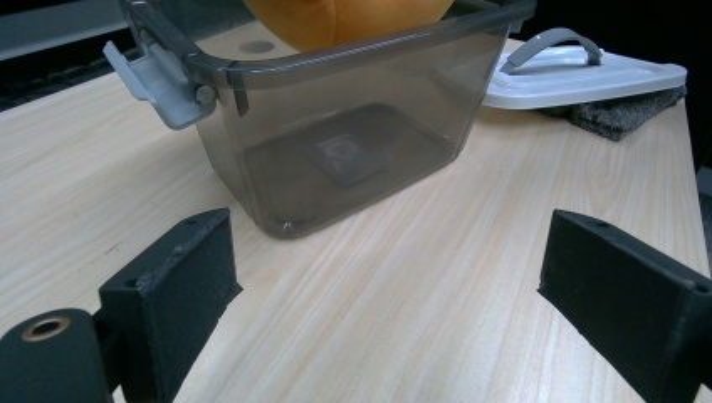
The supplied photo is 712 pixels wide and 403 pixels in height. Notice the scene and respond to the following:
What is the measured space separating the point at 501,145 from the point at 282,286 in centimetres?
24.3

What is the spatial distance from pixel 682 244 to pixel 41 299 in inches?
16.62

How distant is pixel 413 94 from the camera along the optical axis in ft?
0.755

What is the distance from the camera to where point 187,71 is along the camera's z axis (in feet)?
0.525

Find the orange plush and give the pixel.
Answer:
(353,20)

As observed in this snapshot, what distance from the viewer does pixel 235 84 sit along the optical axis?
15.3cm

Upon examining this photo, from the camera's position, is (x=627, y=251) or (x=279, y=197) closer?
(x=627, y=251)

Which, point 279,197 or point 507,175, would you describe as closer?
point 279,197

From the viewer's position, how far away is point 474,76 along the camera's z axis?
0.850 ft

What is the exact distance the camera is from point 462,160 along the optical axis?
325mm

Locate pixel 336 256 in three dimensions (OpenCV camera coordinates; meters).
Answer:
(-0.013, 0.036, 0.243)

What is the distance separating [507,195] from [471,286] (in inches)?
3.92

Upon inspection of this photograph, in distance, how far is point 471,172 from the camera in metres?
0.314

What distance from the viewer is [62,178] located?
294 mm

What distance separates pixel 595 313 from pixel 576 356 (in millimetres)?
155

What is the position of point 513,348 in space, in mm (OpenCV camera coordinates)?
(86, 81, 199)

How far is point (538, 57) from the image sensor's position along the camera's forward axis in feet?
1.406

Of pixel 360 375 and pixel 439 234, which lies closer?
pixel 360 375
